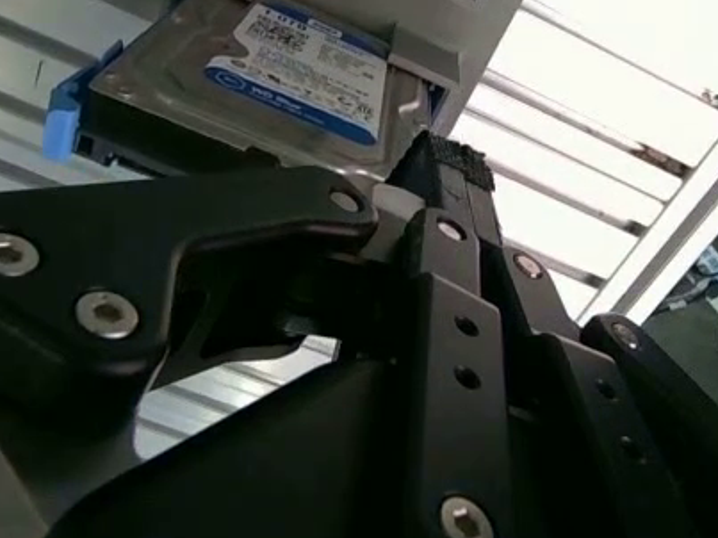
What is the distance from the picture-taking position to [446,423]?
75mm

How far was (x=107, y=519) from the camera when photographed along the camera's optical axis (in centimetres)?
6.0

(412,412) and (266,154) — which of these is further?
(266,154)

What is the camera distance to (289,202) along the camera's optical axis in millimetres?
105

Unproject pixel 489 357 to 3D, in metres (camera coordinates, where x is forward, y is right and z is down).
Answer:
(0.090, 0.017, 0.011)

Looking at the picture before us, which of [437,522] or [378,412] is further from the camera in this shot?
[378,412]

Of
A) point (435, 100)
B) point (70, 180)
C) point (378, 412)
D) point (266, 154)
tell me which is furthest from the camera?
point (70, 180)

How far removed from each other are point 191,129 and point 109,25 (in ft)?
0.58

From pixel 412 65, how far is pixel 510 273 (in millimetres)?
193

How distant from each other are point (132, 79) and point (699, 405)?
166 mm

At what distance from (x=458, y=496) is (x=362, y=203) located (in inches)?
2.25

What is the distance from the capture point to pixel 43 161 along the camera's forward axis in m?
0.39

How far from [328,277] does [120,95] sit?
4.51 inches

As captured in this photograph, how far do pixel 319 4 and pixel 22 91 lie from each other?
0.16m

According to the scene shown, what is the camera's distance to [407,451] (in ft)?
0.23

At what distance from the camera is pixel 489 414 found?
8.0 centimetres

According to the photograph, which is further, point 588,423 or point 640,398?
point 640,398

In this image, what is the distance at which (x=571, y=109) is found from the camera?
1.126ft

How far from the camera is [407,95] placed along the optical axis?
0.28 m

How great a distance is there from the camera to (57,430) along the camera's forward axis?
7.3 centimetres

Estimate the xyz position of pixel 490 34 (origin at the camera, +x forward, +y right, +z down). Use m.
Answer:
(0.318, 0.061, -0.108)

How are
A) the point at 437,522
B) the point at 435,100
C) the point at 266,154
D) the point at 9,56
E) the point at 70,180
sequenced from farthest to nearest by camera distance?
the point at 70,180 → the point at 9,56 → the point at 435,100 → the point at 266,154 → the point at 437,522

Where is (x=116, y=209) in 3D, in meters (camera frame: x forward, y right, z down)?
(0.087, -0.029, -0.007)
